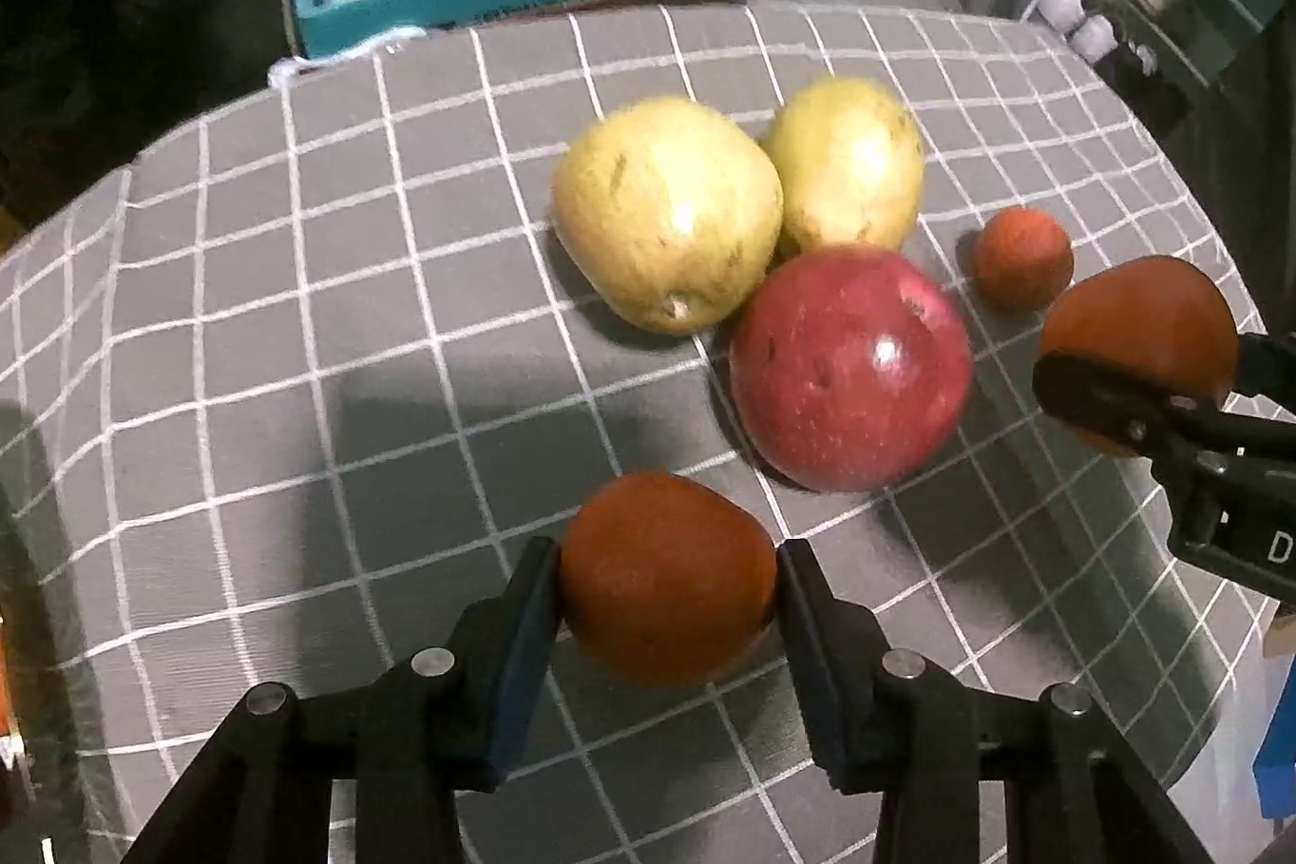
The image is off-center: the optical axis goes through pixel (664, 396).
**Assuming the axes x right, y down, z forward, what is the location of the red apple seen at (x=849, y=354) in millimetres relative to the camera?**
(44, -11, 133)

